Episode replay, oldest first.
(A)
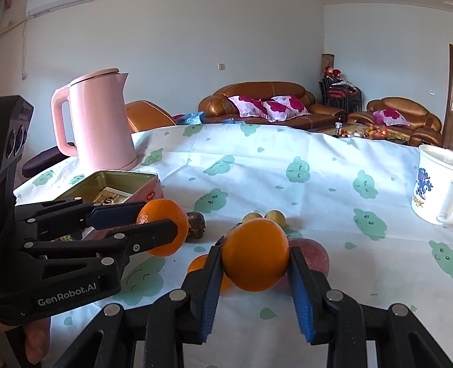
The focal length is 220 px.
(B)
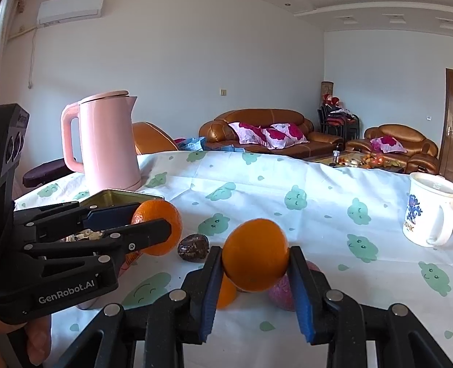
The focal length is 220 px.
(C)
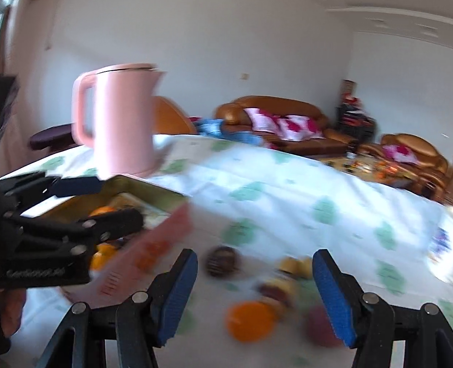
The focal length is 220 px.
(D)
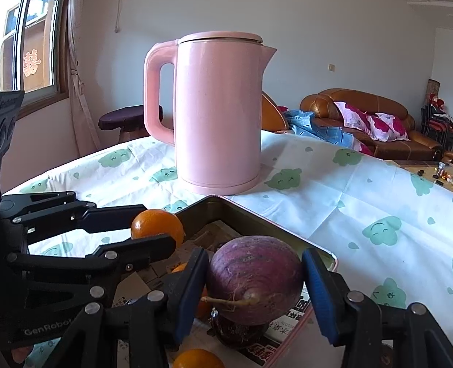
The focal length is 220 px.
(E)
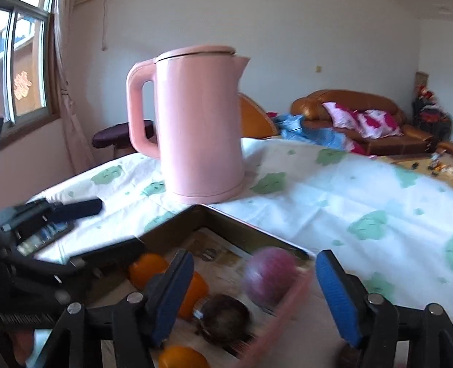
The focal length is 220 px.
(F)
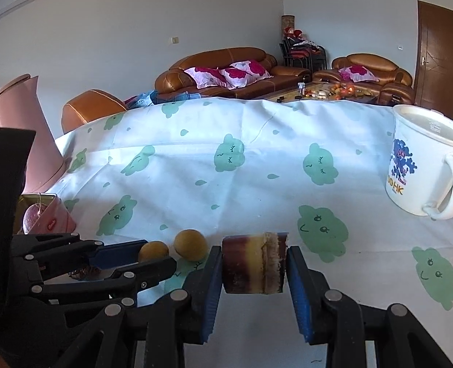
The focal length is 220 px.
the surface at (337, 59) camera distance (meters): 3.00
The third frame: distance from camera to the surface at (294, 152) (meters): 2.40
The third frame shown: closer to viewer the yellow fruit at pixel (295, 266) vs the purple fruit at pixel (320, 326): purple fruit
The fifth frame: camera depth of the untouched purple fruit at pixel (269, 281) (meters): 0.15
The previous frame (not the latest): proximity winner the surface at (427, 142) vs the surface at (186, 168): surface at (186, 168)
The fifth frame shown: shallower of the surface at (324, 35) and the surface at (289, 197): surface at (289, 197)
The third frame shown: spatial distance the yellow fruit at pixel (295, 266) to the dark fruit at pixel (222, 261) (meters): 0.08
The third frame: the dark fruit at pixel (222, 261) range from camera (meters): 0.22
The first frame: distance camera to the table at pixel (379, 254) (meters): 0.19
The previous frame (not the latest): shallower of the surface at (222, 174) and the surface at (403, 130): surface at (222, 174)
